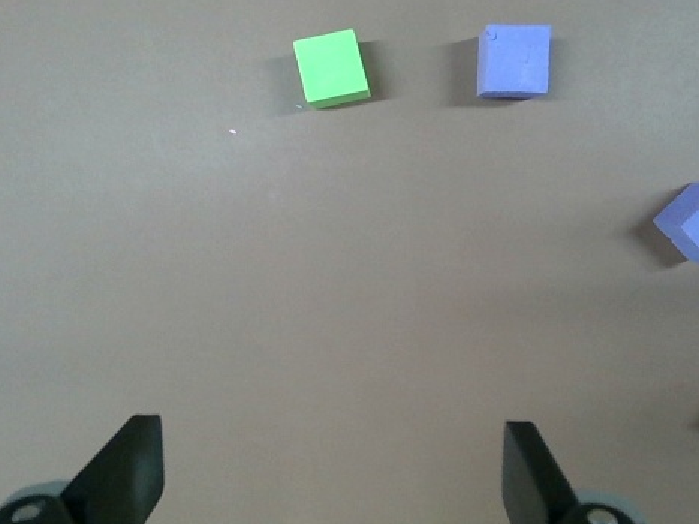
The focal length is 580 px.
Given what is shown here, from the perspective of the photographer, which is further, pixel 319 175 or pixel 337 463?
pixel 337 463

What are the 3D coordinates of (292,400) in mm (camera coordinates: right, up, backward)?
(-64, -156, -668)

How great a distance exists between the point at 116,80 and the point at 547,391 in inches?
22.90

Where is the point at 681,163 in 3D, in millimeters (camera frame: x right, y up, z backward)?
(352, 104, -594)

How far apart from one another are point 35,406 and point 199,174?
337 mm

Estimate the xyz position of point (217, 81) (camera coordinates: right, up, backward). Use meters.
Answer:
(-0.140, 0.193, -0.614)

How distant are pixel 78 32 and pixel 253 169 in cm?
23.8

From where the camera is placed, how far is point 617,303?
0.62 metres

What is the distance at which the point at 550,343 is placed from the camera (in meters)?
0.64

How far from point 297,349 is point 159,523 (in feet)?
0.89

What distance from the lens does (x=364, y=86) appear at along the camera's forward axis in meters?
0.55

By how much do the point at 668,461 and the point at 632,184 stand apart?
316 millimetres

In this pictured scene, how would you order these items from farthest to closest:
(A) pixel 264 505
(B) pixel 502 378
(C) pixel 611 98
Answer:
1. (A) pixel 264 505
2. (B) pixel 502 378
3. (C) pixel 611 98

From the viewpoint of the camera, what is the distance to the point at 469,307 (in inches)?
25.03

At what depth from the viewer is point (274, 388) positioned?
0.67 metres

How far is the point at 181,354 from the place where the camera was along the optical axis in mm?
668

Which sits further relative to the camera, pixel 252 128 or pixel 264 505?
pixel 264 505

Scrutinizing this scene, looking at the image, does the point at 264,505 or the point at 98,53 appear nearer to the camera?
the point at 98,53

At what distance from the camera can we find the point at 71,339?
0.67 metres

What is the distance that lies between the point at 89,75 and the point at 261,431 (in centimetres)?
43.7

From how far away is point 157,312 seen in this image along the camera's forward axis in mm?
662

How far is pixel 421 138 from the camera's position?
0.61 meters

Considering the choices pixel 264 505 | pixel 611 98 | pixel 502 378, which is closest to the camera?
pixel 611 98
